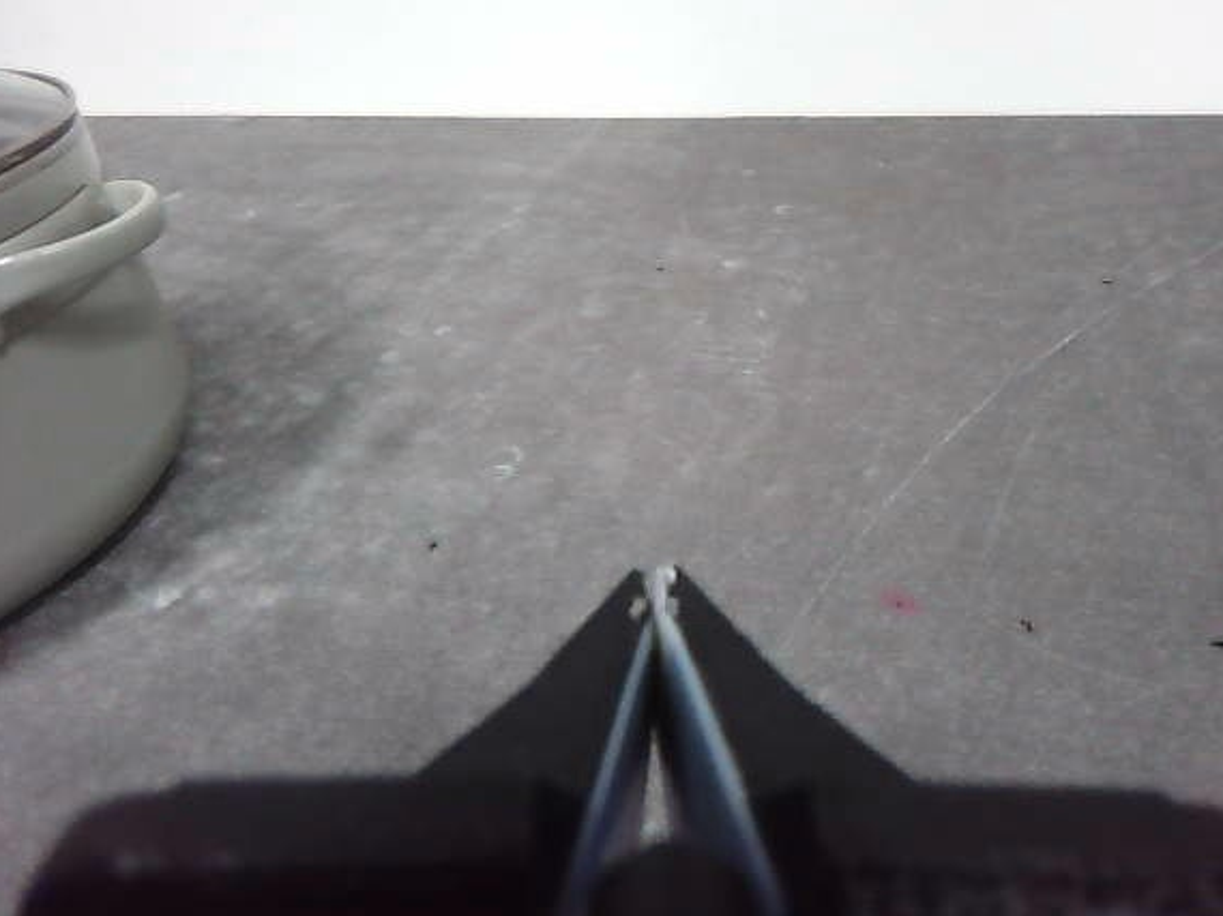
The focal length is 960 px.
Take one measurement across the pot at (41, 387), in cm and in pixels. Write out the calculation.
True size ≈ 16.6 cm
Opposite edges: (70, 91), (70, 573)
Apparent size = 573 − 91 = 482 px
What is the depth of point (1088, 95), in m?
0.697
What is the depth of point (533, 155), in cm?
70.4
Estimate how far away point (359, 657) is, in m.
0.294
